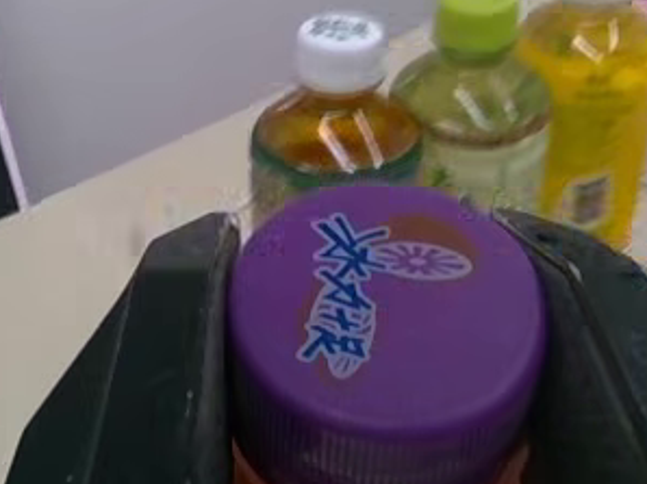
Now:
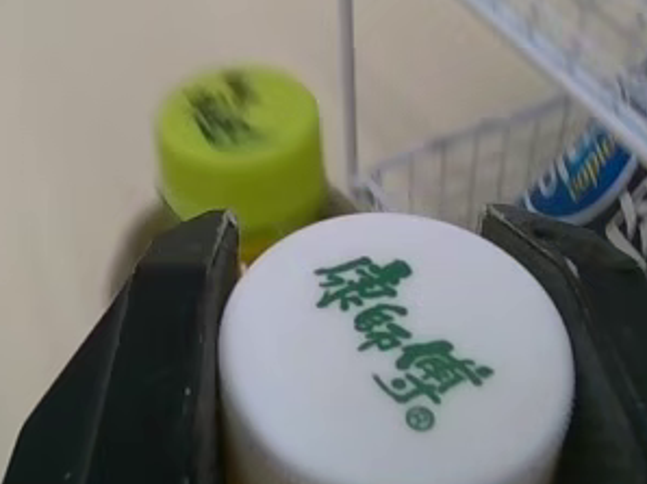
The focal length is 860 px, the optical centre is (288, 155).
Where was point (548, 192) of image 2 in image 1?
hidden
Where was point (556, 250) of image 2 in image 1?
on the gripper
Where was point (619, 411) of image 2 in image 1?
on the gripper
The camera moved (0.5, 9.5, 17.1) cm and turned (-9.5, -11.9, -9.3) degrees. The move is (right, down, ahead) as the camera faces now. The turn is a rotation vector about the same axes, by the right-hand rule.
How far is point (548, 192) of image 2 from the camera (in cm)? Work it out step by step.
Same point in image 1: hidden, so can't triangulate
Estimated depth ≈ 26.1 cm
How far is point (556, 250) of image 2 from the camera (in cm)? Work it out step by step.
Same point in image 1: it moves with the camera, so can't triangulate
Estimated depth ≈ 8.4 cm
